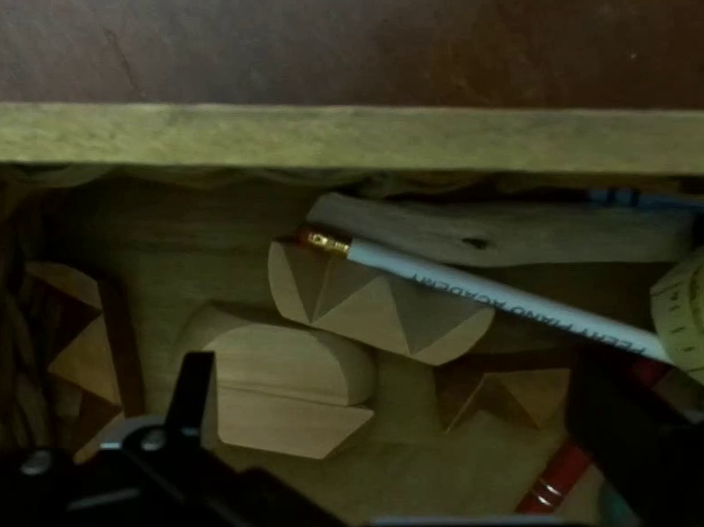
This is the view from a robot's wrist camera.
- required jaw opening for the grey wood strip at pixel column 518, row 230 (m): 0.02
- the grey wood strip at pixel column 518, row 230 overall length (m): 0.11
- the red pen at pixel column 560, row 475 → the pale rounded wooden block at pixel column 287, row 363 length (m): 0.11
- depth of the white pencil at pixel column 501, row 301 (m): 0.21
